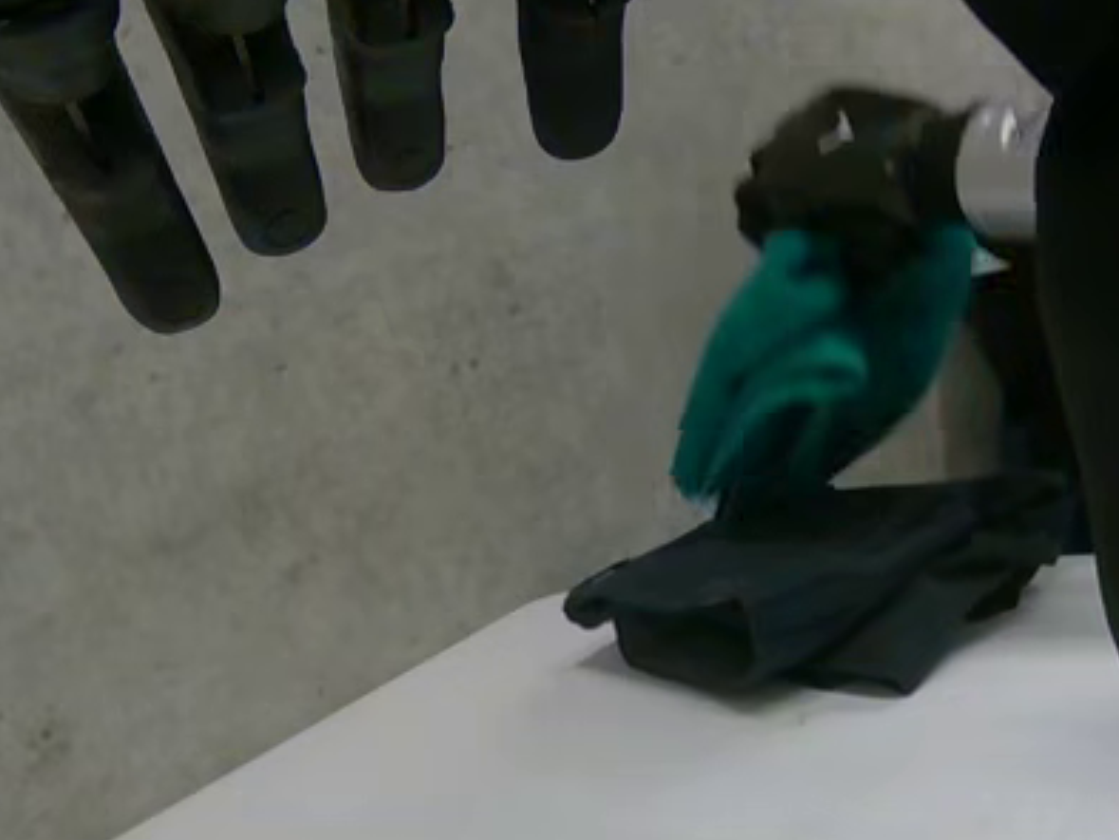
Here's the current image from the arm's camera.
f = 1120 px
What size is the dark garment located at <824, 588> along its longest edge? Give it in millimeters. 279
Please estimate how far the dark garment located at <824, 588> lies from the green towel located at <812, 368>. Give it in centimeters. 12.8
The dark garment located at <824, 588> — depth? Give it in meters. 0.570
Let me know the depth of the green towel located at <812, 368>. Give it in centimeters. 61.4
